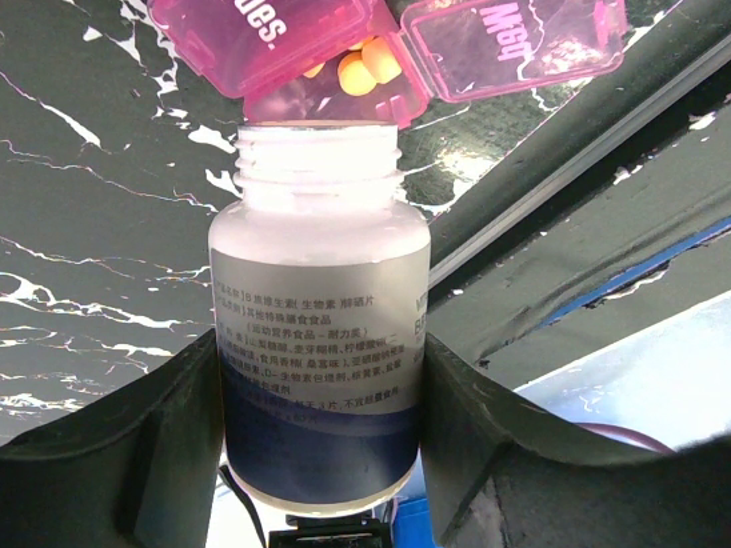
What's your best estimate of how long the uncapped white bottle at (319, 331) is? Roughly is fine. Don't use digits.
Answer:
Eighty-six millimetres.
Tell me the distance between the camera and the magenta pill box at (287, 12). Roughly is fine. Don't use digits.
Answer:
One hundred two millimetres.
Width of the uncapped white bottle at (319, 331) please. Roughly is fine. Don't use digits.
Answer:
Forty-seven millimetres.
